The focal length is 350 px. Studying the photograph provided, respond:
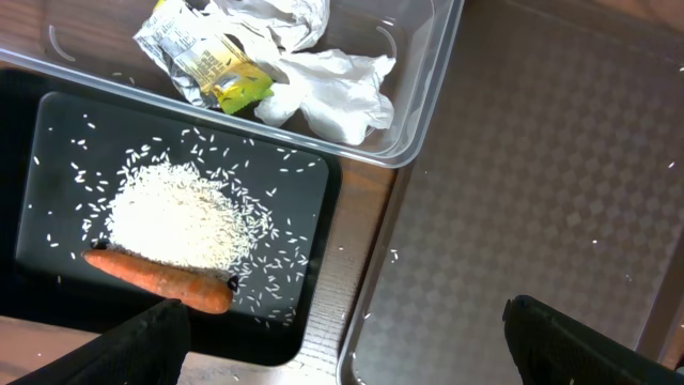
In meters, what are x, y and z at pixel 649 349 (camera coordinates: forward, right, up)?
(0.341, 0.302, -0.155)

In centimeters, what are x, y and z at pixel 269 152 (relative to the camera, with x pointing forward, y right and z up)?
(30.3, -6.5, 3.5)

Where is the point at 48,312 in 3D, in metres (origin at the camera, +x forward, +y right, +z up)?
(0.296, -0.255, -0.103)

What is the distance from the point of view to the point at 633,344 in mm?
340

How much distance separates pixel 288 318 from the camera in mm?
319

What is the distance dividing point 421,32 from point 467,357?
29.4 cm

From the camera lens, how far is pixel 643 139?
32.0 centimetres

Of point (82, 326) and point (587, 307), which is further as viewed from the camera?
point (587, 307)

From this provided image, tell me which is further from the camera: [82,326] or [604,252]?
[604,252]

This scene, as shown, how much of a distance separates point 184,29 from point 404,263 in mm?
271

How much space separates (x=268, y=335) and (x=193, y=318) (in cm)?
6.9

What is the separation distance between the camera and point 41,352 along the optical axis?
0.31 metres

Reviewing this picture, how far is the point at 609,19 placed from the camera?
1.007ft

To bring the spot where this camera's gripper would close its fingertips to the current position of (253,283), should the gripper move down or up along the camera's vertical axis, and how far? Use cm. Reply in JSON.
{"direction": "down", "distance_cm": 4.8}

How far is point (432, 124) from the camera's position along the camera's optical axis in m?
0.31

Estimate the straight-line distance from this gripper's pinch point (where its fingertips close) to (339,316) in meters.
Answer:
0.24

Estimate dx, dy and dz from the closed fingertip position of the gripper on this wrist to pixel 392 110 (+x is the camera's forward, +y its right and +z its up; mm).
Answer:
(163, 37, 95)

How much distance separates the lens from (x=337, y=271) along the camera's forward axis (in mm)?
319

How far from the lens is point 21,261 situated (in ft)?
0.98

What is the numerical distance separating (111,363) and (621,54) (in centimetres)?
41.5

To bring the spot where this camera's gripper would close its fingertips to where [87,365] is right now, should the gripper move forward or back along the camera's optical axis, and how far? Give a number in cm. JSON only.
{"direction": "back", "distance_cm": 3.5}

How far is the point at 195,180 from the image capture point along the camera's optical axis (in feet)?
0.99

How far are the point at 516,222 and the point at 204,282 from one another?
284mm

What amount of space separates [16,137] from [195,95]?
0.497ft

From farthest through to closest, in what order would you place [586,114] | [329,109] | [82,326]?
1. [586,114]
2. [82,326]
3. [329,109]

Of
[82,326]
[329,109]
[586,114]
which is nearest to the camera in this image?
[329,109]
